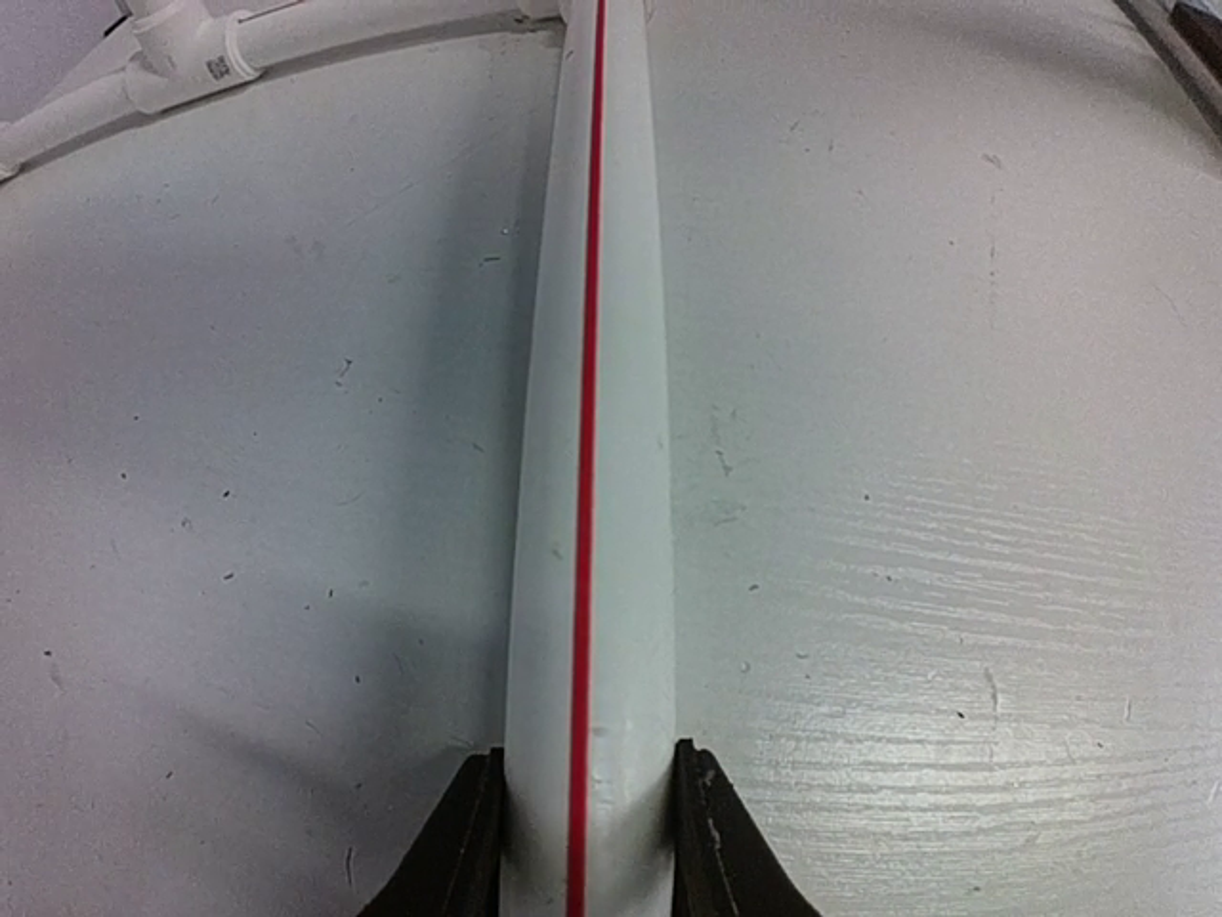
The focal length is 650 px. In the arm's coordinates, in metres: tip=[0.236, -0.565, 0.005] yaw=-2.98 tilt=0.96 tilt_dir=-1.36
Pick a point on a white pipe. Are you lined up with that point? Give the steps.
White pipe: at (600, 864)
Where the gripper would land if it went straight down: (596, 775)
Offset right in the picture: about 0.001 m
Offset up in the picture: about -0.013 m
Picture right, in the arm's axes = (cos(yaw), sin(yaw)) = (cos(-2.98), sin(-2.98)) = (-0.987, -0.161)
Picture up, in the arm's axes = (-sin(yaw), cos(yaw)) = (0.161, -0.987)
Move = offset right * picture right + offset up * picture up = 0.001 * (-0.987, -0.161) + (-0.013) * (0.161, -0.987) = (-0.003, 0.013) m
Goal = tip + move = (0.236, -0.565) + (-0.003, 0.013) = (0.233, -0.552) m
Distance to move = sqrt((-0.003)^2 + 0.013^2) = 0.013 m
Lined up (within 0.02 m)? 0.013 < 0.02, so yes
